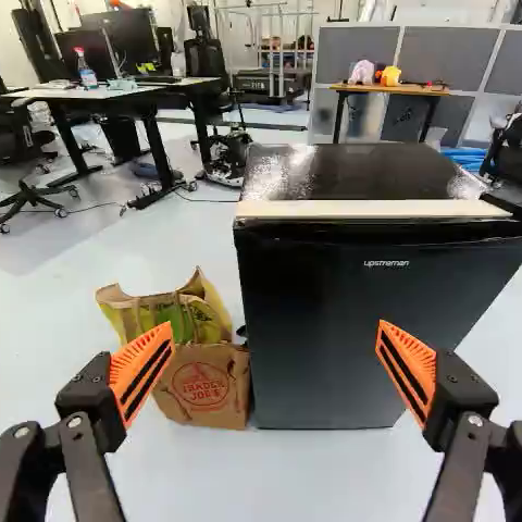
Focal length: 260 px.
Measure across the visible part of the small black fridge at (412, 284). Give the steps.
True size ~ 44.2 cm
Opposite edges: (241, 287), (505, 283)
Apparent size = sqrt((505 - 241)**2 + (287 - 283)**2) = 264 px
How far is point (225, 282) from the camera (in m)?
1.411
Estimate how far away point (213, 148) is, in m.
2.813
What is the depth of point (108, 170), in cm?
272.8
